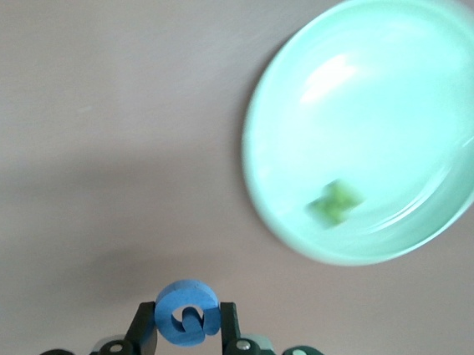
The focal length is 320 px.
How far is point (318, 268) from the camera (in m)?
0.289
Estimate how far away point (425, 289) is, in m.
0.304
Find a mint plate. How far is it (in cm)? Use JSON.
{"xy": [374, 134], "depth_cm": 25.9}
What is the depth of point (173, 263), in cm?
27.7
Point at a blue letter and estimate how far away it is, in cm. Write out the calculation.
Position in the image: (186, 312)
Edge pixels: (159, 329), (216, 295)
Apparent span = sqrt((216 - 159)^2 + (329 - 295)^2) = 66 px
True span: about 3.1 cm
Depth = focal length * true span / apparent span = 320 * 3.1 / 66 = 15.0 cm
